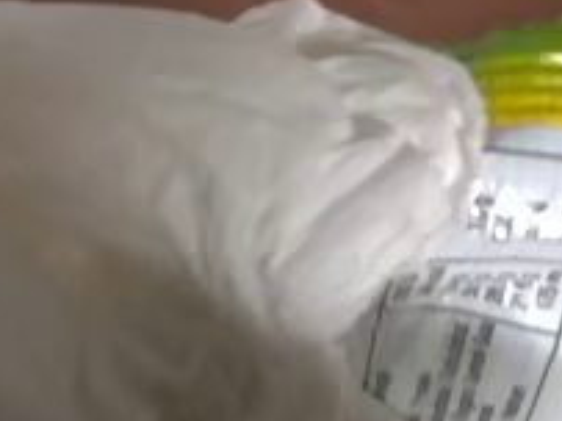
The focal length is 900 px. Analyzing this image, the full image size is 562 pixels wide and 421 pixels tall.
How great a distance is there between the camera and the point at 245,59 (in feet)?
0.32

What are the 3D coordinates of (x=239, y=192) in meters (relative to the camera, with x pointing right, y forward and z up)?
(-0.005, 0.092, 0.002)

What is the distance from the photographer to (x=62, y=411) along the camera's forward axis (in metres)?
0.09

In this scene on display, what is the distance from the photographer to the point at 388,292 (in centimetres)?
10.0

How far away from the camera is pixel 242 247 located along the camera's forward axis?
3.61 inches

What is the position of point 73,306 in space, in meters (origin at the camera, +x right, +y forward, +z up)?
(-0.021, 0.090, -0.010)

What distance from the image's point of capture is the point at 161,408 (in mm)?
89

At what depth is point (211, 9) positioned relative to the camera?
394 mm

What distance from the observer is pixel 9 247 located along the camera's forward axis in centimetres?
9.1

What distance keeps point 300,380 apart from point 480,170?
2.9 centimetres

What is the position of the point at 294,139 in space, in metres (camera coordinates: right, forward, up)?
(0.001, 0.094, 0.007)

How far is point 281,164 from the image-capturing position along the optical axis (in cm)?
9.3

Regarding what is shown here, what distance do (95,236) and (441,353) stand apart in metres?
0.04

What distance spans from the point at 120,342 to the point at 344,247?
0.081ft

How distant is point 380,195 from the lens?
0.312ft

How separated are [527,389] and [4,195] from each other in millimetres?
59
